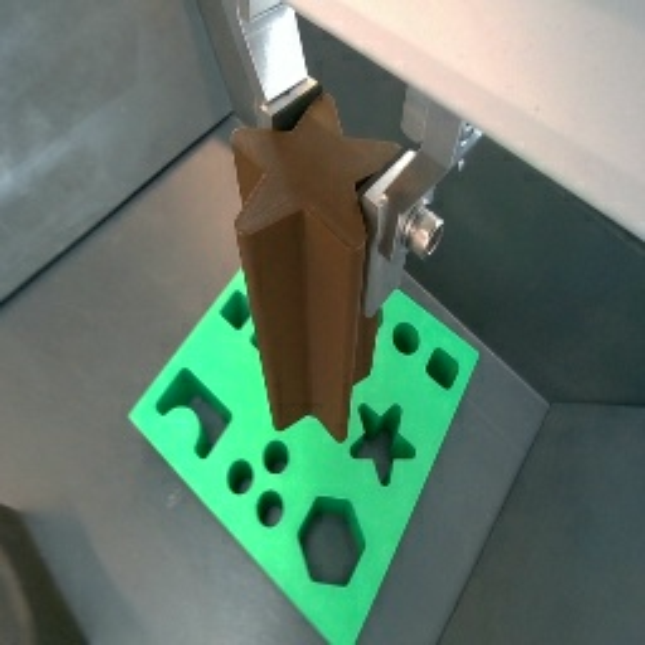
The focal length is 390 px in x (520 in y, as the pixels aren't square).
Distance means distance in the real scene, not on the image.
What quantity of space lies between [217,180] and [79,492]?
317 mm

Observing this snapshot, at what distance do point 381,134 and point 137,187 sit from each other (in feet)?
1.018

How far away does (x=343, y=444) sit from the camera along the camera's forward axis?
0.337m

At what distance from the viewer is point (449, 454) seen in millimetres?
388

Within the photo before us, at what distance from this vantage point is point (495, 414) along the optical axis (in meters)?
0.406

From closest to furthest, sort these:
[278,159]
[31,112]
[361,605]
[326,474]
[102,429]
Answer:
[278,159] < [361,605] < [326,474] < [102,429] < [31,112]

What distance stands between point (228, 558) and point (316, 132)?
305 mm

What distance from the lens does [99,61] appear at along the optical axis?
0.474 metres

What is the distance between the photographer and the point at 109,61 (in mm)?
479

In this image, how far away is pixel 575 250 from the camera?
0.337m

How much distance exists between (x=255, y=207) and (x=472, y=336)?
0.386 meters

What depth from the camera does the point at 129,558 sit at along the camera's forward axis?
0.344 meters

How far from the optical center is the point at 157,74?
509mm

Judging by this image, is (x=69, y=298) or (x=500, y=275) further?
(x=69, y=298)

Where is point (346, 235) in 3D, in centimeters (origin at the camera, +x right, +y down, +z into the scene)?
(0.8, -1.7, 10.3)

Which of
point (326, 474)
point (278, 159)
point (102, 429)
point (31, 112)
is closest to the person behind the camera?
point (278, 159)

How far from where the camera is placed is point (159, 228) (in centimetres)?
48.4

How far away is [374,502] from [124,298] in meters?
0.321

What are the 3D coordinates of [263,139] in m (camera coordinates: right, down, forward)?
(-0.018, -0.047, 0.134)

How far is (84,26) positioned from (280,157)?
48.5 centimetres

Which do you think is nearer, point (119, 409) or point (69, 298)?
point (119, 409)

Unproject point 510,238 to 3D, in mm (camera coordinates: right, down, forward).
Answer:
(186, -60, 373)

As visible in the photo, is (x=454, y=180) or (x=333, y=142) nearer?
(x=333, y=142)
